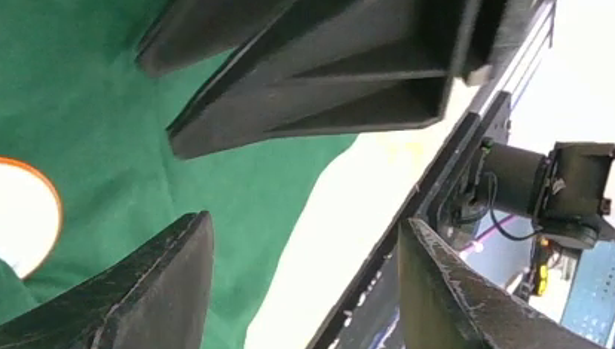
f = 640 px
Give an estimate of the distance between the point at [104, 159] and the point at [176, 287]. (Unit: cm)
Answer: 11.1 cm.
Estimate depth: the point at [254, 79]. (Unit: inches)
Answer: 6.6 in.
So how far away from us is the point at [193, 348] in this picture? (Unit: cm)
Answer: 13.2 cm.
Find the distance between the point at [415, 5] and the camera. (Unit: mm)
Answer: 164 mm.
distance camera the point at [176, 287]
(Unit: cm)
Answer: 11.4 cm.
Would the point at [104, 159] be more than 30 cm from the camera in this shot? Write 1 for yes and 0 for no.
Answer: 0
